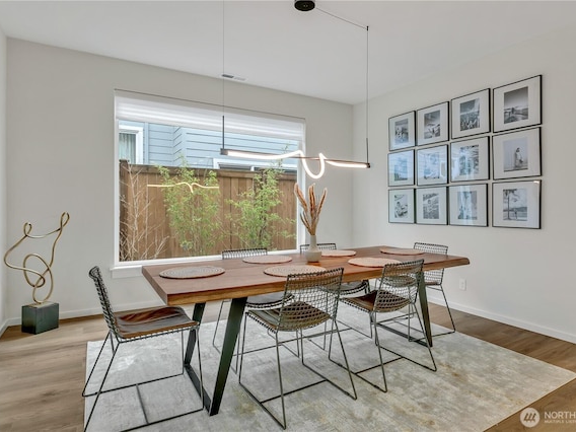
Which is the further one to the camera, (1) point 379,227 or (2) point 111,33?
(1) point 379,227

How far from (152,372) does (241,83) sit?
3408 millimetres

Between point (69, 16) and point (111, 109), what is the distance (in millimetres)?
962

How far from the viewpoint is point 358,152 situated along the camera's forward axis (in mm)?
5388

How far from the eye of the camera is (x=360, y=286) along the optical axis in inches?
129

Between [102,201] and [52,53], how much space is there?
1.51 m

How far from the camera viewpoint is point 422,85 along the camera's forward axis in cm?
436

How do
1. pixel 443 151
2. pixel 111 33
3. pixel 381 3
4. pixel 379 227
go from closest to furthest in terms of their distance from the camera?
pixel 381 3 < pixel 111 33 < pixel 443 151 < pixel 379 227

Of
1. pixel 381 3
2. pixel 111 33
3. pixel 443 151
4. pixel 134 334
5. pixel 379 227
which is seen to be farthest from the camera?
pixel 379 227

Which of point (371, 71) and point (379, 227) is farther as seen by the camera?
point (379, 227)

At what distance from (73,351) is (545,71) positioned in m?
4.71

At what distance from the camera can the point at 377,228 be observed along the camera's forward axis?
5040 mm

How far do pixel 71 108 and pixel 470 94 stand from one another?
4.15 meters

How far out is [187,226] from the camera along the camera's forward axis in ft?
14.3

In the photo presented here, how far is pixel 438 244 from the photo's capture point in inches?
154

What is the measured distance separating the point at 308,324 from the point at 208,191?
2.73 m

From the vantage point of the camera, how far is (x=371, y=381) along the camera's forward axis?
7.81 feet

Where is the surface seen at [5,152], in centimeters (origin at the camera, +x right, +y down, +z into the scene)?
(-263, -59, 332)

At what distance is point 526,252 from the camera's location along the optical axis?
338 cm

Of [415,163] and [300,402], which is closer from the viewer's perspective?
[300,402]

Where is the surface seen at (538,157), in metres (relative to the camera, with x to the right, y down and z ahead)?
(2.29, -0.53, 3.24)

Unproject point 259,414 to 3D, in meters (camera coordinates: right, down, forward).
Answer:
(-0.16, 1.12, 2.02)

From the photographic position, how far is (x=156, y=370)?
8.42ft
